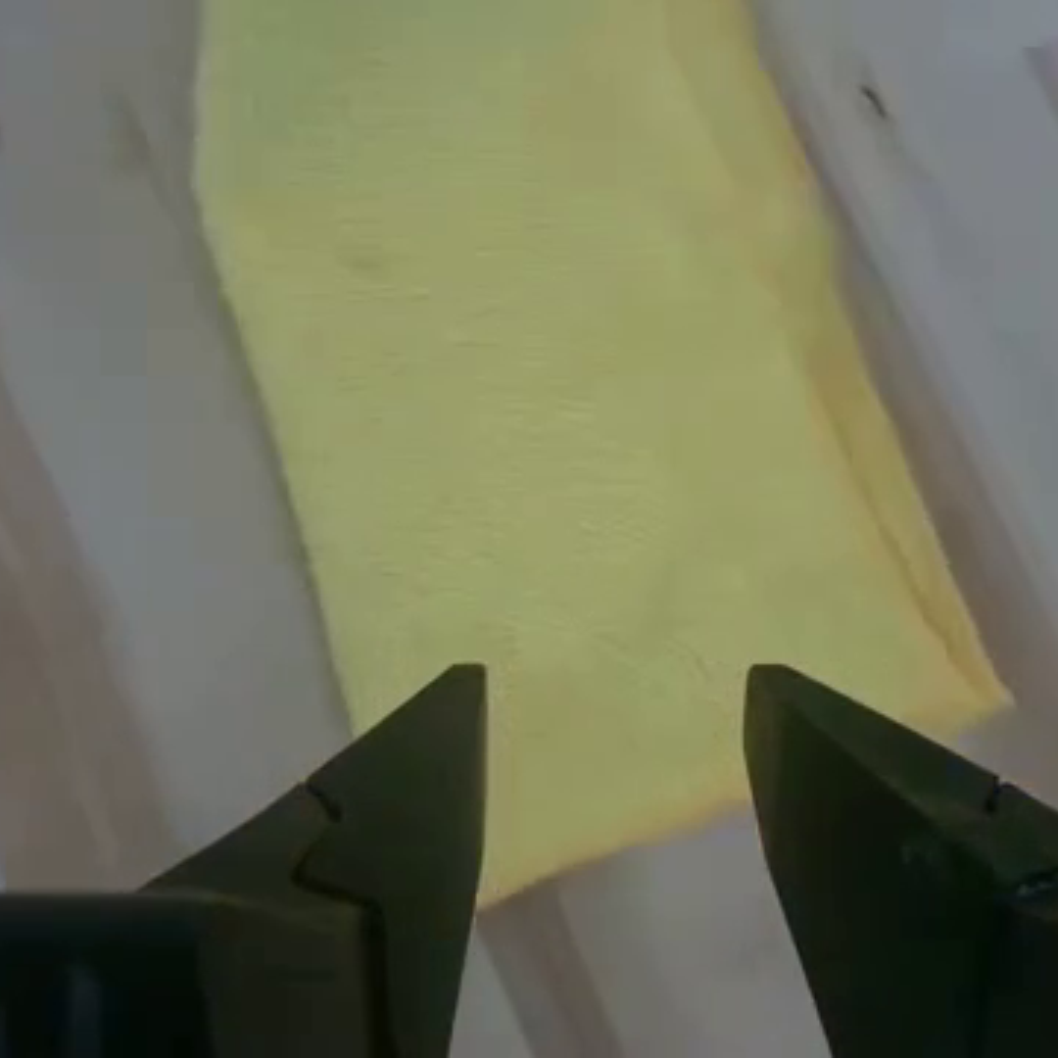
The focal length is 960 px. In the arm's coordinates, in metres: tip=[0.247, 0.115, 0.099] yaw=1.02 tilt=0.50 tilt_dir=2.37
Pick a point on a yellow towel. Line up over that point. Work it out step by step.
Yellow towel: at (612, 509)
Going straight down, the gripper lands at: (515, 678)
Gap right in the image ≈ 0.023 m
Gap up in the image ≈ 0.040 m
Image right, in the arm's axes = (cos(yaw), sin(yaw)) = (cos(1.02), sin(1.02)) = (0.523, 0.852)
Image up, in the arm's axes = (-sin(yaw), cos(yaw)) = (-0.852, 0.523)
Move = gap right × image right + gap up × image up = 0.023 × (0.523, 0.852) + 0.040 × (-0.852, 0.523) = (-0.022, 0.041) m
New position = tip + move = (0.247, 0.115) + (-0.022, 0.041) = (0.225, 0.156) m
Length of the move = √((-0.022)² + 0.041²) = 0.047 m
Lined up to begin with (within 0.02 m)? 0.047 ≥ 0.02, so no
